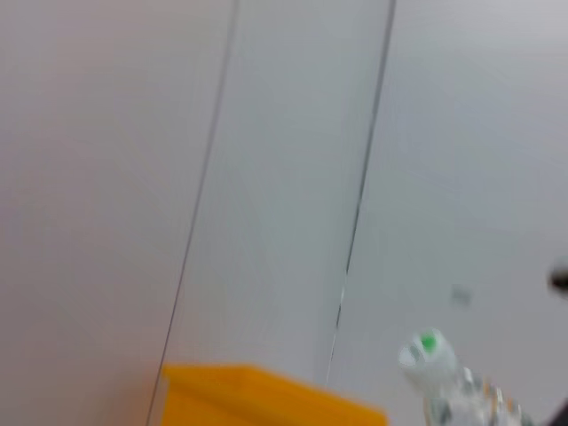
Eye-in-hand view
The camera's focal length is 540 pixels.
farther one between the surface at 400,79 and the surface at 536,115 = surface at 400,79
the surface at 555,105 observed depth (mm) = 851
viewer distance to the surface at 177,395 (mm) = 542
viewer distance to the surface at 302,117 (mm) = 805
distance from camera to the surface at 521,361 (mm) = 799
